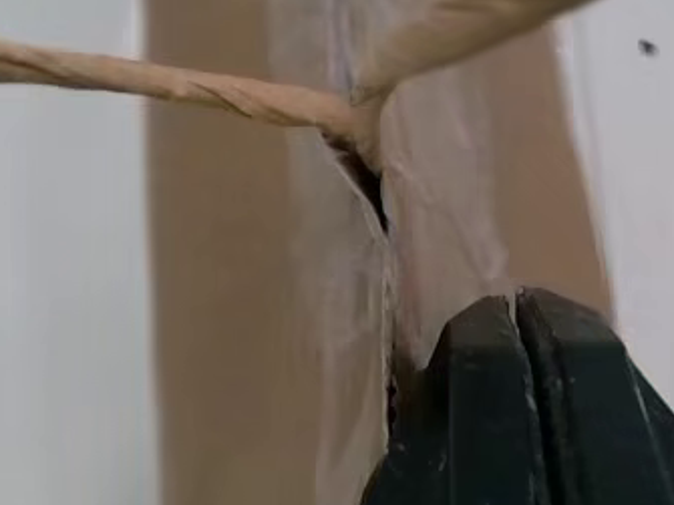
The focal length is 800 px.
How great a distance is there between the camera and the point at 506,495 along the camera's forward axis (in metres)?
0.061

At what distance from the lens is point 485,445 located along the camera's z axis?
0.065 meters

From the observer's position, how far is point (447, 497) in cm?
6.3

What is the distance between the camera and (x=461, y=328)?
0.254ft

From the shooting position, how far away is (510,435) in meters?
0.065

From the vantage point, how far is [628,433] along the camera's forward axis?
0.064 m

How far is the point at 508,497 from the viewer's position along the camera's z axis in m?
0.061
